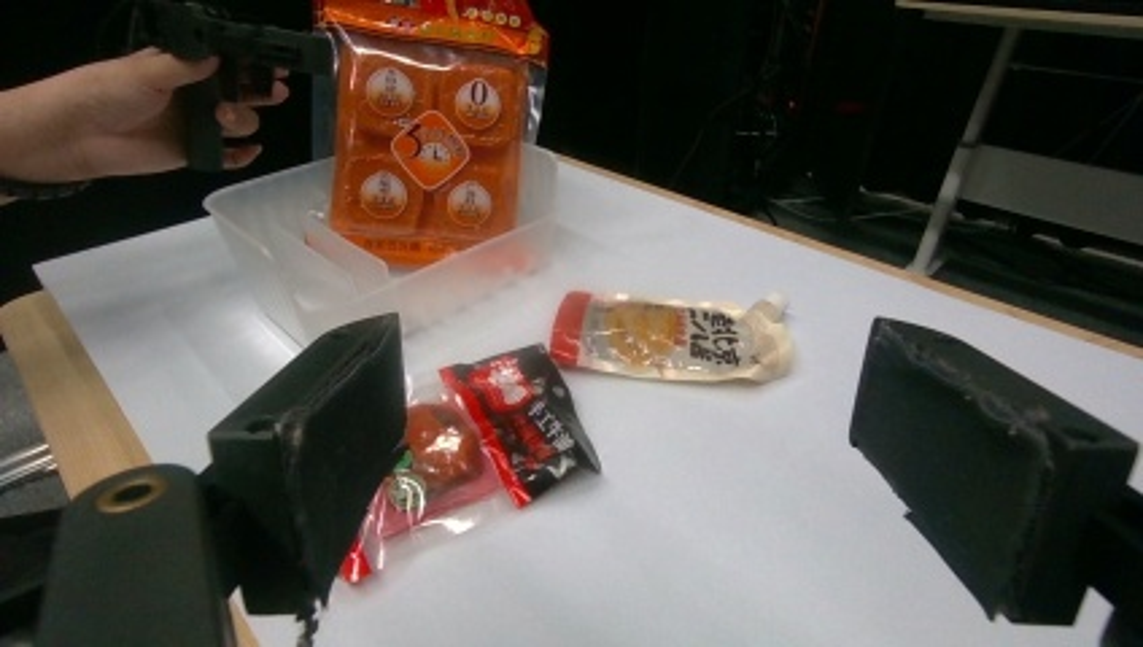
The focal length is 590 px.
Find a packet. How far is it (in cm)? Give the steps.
Pixel: (629, 335)
Endpoints: (551, 335), (788, 339)
Size in the image = √((788 − 551)² + (339 − 335)²) = 237 px
Physical size ≈ 16.3 cm
Distance from the camera = focal length × physical size / size in the image = 590 × 16.3 / 237 = 40.6 cm
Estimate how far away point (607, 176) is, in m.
0.69
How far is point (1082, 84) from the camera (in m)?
1.45
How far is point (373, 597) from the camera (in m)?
0.27
